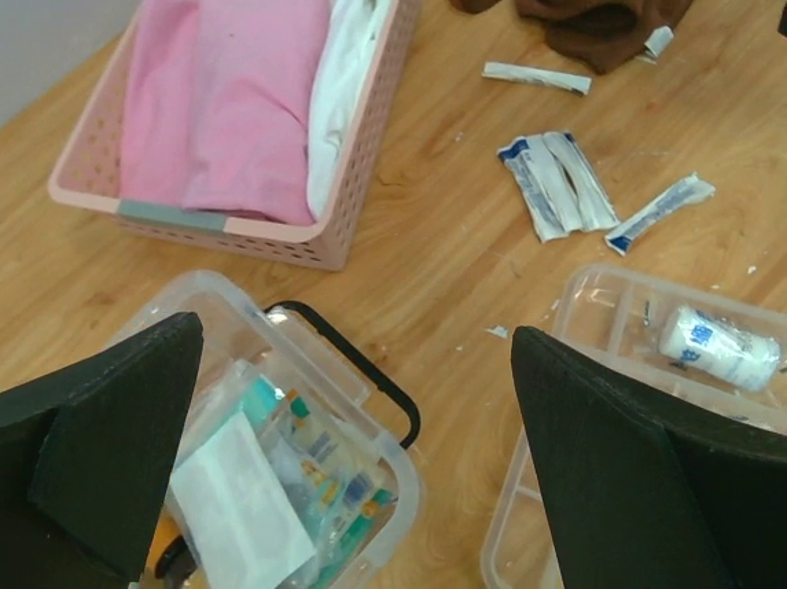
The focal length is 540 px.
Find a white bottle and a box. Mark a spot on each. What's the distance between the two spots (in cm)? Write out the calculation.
White bottle: at (719, 343), depth ≈ 29.8 cm
Box: at (322, 481), depth ≈ 28.0 cm
Difference across the image ≈ 23.2 cm
Depth difference = 29.8 − 28.0 = 1.8 cm
Total distance = √(difference across the image² + depth difference²) = √(23.2² + 1.8²) = 23.3 cm
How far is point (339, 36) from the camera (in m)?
0.367
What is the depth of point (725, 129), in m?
0.384
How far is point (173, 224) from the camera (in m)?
0.342
